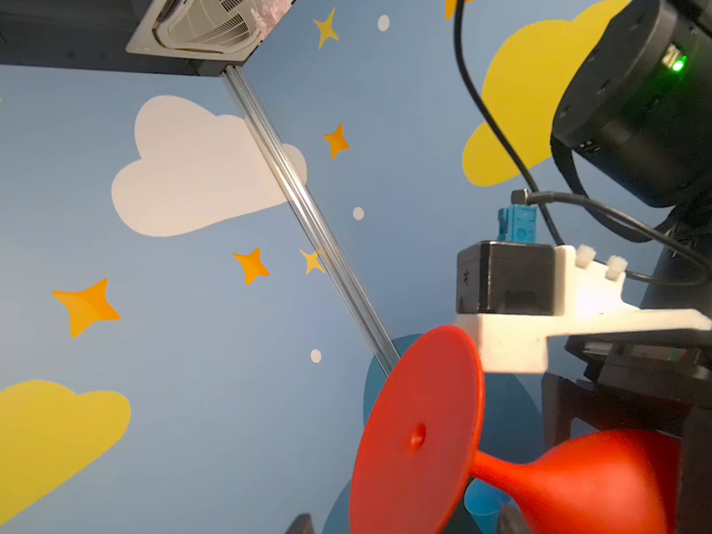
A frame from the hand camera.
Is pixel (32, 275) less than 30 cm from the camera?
nope
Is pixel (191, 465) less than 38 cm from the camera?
nope
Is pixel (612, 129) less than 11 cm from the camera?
nope
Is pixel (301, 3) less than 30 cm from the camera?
nope
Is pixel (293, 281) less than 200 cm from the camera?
yep
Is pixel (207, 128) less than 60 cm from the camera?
nope
